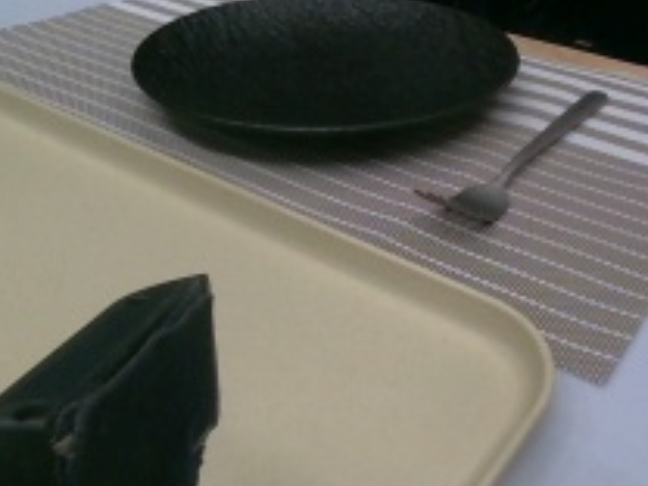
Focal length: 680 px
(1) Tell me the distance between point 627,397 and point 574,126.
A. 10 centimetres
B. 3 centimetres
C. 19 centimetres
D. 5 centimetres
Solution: C. 19 centimetres
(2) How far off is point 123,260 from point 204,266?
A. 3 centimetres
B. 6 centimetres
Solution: A. 3 centimetres
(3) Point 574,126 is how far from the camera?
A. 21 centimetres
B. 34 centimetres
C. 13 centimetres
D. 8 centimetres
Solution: B. 34 centimetres
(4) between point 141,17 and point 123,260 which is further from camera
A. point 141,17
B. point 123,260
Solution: A. point 141,17
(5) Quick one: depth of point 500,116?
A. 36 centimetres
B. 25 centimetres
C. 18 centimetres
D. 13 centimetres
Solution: A. 36 centimetres
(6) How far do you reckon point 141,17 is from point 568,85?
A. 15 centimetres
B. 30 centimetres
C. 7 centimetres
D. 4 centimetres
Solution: B. 30 centimetres
